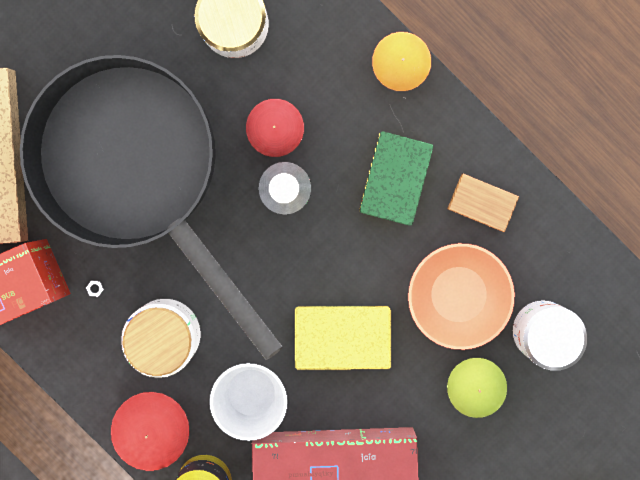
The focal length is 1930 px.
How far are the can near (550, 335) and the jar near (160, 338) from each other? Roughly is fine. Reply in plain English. My estimate is 0.4m.
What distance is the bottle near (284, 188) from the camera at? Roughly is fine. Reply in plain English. It's about 1.9m away.
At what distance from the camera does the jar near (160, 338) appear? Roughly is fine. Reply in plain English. I'd estimate 2.0m.
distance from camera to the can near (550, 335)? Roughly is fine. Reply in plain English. Its depth is about 2.0m.
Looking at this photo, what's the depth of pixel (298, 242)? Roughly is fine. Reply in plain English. Approximately 2.1m.
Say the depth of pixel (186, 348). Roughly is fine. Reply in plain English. 2.0m.
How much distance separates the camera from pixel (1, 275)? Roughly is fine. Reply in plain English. It's about 2.0m away.
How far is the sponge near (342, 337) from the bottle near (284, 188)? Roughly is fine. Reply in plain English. roughly 0.2m
